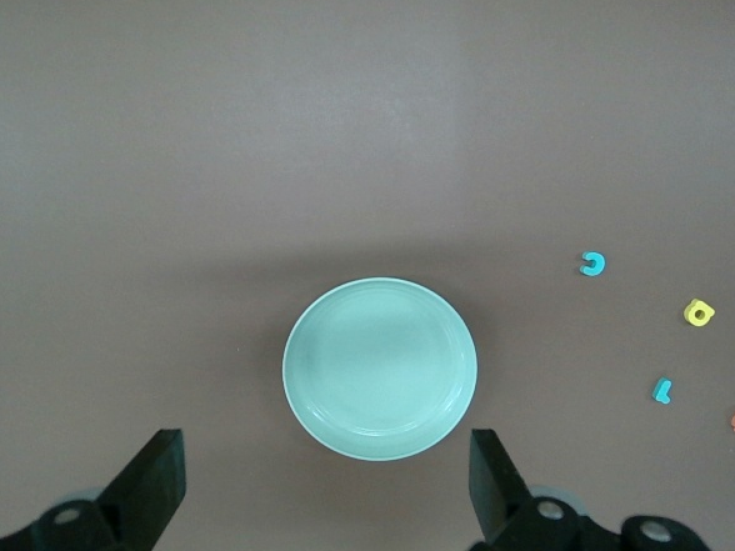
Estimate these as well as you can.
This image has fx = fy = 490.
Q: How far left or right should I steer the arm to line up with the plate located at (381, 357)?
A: 0.034 meters right
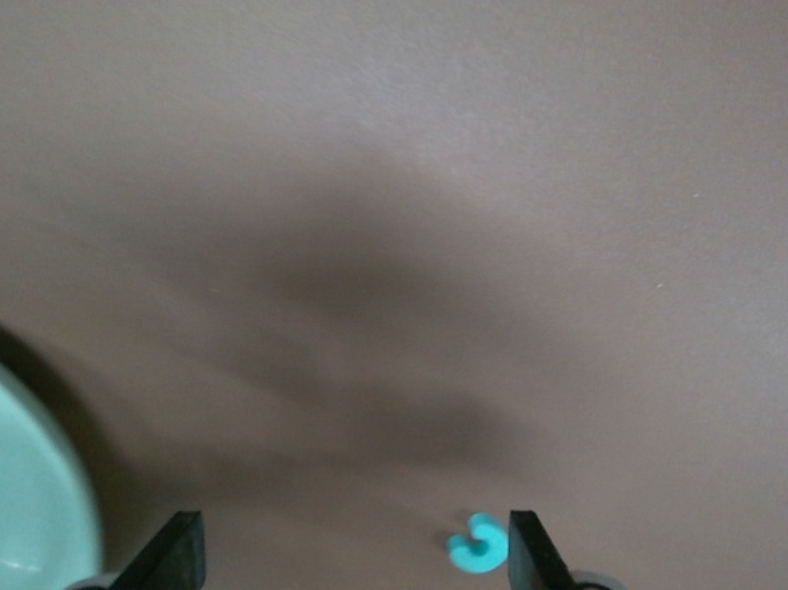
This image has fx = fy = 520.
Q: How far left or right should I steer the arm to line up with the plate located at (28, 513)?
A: 0.134 meters left
